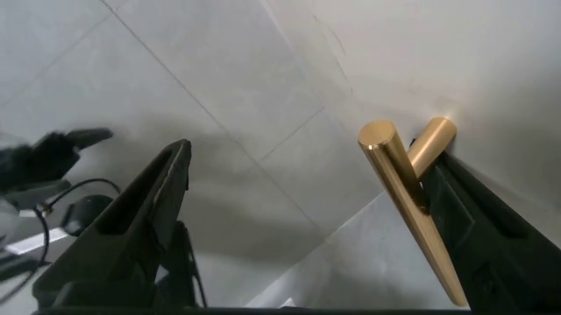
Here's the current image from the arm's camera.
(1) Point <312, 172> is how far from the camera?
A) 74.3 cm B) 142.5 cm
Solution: A
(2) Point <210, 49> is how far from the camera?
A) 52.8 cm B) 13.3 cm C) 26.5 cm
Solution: A
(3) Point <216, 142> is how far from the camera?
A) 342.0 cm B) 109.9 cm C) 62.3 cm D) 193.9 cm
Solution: C
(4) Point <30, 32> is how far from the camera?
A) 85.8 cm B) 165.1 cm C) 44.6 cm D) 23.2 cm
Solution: C
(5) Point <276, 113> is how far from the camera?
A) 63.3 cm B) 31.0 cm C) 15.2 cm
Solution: A
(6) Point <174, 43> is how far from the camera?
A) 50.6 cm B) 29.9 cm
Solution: A
